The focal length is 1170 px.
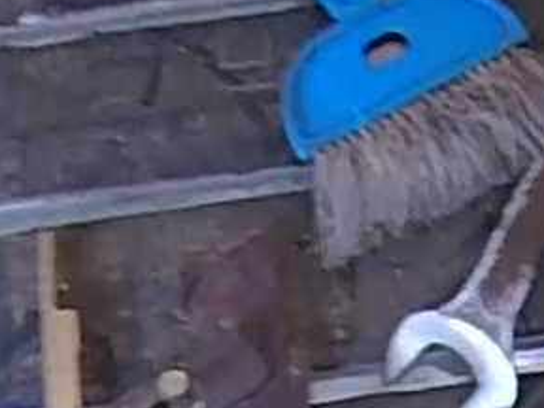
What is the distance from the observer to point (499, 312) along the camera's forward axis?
0.513 m

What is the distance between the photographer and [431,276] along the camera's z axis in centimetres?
53.4

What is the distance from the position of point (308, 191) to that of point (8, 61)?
0.166m

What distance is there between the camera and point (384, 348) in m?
0.519

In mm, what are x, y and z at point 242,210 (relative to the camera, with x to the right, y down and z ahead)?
(-14, 3, 548)

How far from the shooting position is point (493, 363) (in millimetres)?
509

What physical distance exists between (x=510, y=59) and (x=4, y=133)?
24.5cm

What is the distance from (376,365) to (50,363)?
14.4 cm

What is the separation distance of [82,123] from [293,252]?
12.2 centimetres

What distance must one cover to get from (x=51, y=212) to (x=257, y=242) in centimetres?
10.0

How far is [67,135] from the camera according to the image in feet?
1.853

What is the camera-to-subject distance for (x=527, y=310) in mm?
513

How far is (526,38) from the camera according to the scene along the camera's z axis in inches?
21.83

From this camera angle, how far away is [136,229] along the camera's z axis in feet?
1.785

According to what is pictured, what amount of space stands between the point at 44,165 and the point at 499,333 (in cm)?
22.7

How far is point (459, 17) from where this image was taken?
1.860ft

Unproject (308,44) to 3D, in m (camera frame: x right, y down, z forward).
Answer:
(0.018, -0.077, 0.564)

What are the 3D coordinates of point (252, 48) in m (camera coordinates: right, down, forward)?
(-0.010, -0.077, 0.579)
